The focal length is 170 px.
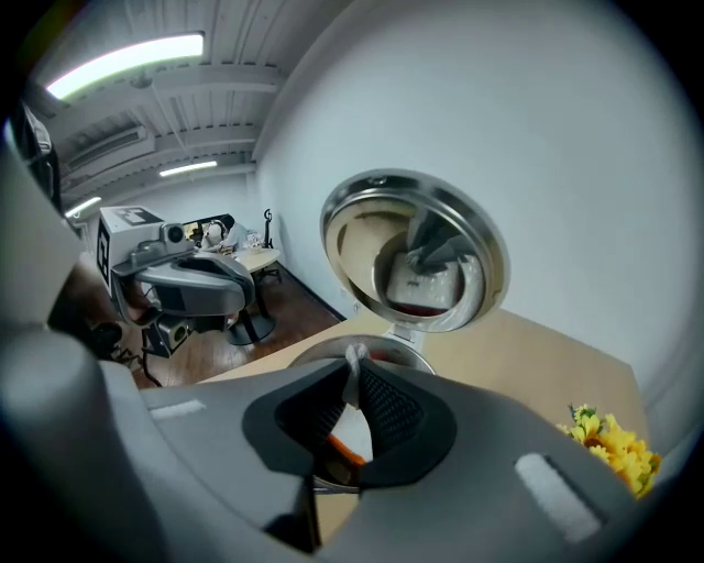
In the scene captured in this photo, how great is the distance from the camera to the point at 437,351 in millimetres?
412

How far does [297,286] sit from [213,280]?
97.26 inches

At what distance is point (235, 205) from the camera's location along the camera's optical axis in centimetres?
392.5

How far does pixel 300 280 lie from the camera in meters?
2.377

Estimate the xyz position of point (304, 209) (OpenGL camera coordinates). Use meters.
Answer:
(-0.525, 0.744, -1.664)

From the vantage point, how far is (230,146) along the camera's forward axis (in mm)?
2921

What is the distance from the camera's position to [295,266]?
2.388 m

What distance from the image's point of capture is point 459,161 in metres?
0.478

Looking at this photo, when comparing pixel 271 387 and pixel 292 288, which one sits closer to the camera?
pixel 271 387

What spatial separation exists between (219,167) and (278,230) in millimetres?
2990

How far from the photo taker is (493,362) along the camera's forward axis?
0.341 metres

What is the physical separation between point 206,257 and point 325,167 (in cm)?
134.1

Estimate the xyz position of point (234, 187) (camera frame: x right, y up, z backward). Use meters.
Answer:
(-3.318, 2.568, -3.733)

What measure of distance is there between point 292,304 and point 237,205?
3970 mm

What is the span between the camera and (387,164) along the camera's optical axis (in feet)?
2.412

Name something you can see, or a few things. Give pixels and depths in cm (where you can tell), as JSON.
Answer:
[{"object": "mirror-like lid", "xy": [411, 251]}, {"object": "white tea bag", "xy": [354, 360], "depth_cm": 10.5}]

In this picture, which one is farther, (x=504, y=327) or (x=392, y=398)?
(x=504, y=327)

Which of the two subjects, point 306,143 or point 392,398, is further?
point 306,143
